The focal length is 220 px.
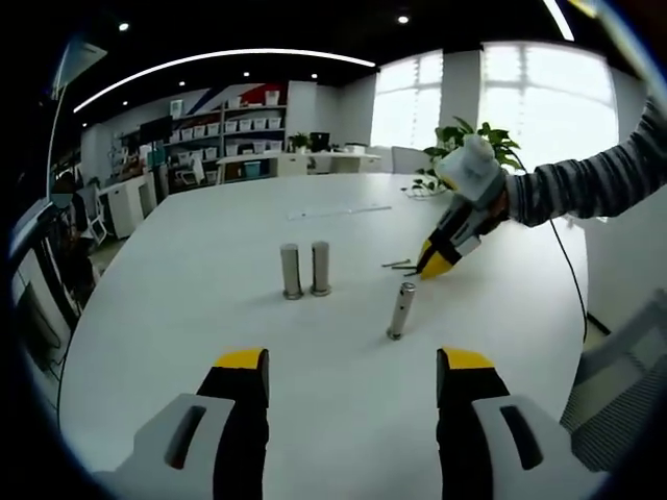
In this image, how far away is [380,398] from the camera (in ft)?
0.498

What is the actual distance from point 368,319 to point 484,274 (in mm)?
236

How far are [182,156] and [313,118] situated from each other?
10.757 ft

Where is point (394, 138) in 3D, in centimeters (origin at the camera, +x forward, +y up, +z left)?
(361.3, 217.0, -84.9)

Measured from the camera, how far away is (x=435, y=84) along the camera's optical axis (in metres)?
2.479

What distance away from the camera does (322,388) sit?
0.158 m

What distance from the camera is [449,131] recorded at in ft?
2.362

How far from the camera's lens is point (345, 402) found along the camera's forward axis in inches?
5.80

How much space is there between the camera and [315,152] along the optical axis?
3395mm

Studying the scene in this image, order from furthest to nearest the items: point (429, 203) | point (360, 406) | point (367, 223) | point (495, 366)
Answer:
point (429, 203) > point (367, 223) > point (495, 366) > point (360, 406)

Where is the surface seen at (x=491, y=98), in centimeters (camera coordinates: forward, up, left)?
(176.3, 193.2, -175.6)

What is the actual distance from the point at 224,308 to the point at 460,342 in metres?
0.270

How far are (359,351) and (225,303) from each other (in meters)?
0.166

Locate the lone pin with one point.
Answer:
[398,310]

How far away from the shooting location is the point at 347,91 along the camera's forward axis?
453.3 centimetres

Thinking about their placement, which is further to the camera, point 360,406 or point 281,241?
point 281,241

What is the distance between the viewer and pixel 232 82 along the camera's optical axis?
3.551 meters

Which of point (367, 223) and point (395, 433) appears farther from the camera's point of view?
point (367, 223)
